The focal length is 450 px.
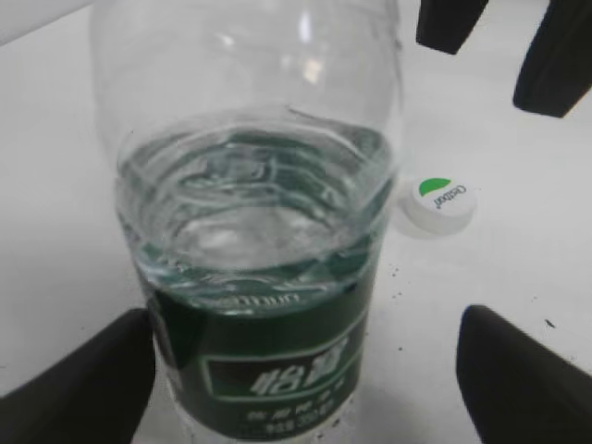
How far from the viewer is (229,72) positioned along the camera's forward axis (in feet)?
1.14

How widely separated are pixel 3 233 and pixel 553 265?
0.25 meters

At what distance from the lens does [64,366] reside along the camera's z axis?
89 mm

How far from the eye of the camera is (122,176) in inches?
9.90

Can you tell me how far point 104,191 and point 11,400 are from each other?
0.580 feet

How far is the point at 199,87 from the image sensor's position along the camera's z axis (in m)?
0.33

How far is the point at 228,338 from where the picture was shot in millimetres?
87

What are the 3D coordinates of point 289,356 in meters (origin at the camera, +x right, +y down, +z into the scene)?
(-0.001, 0.030, 0.092)

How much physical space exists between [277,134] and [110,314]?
0.477 ft

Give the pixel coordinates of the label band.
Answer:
(305,379)

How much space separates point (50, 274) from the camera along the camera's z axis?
0.20 meters

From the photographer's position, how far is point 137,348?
10.7 centimetres

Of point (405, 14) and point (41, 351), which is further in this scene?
point (405, 14)

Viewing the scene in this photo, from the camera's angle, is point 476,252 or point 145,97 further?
point 145,97

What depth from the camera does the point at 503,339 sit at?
0.318 ft

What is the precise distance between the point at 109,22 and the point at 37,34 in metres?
0.06

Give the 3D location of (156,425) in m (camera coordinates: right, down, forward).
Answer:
(-0.046, 0.072, 0.151)

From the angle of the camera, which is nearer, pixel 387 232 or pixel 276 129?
pixel 387 232
